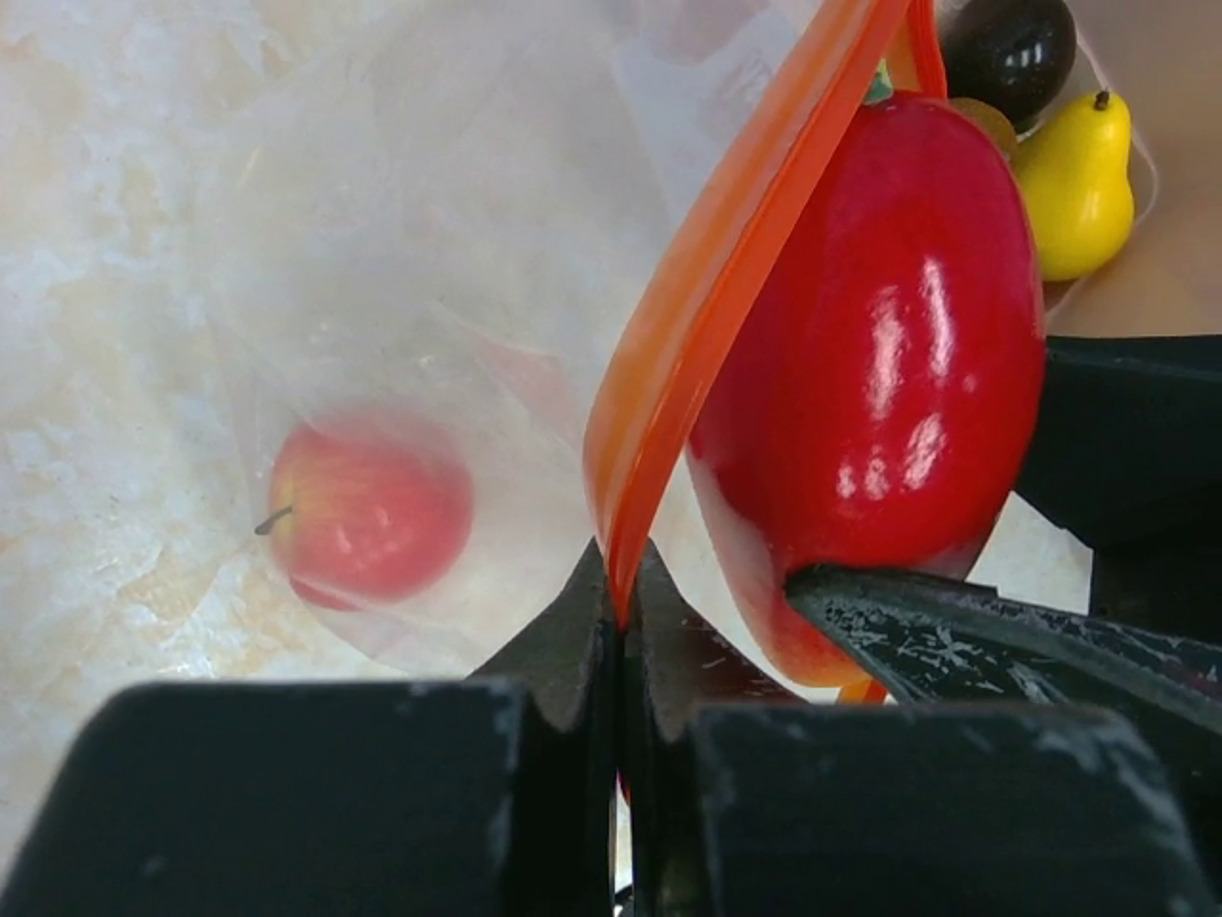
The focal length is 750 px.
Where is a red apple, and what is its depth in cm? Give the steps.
Position in the image: (371, 501)
Edge pixels: (270, 510), (472, 510)
Apparent span = 472 − 270 = 202 px
True span ≈ 8.8 cm
Depth = focal length × true span ÷ apparent span = 750 × 8.8 ÷ 202 = 32.7 cm
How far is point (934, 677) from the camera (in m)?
0.123
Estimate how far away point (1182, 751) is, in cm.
10.5
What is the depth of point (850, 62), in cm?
10.0
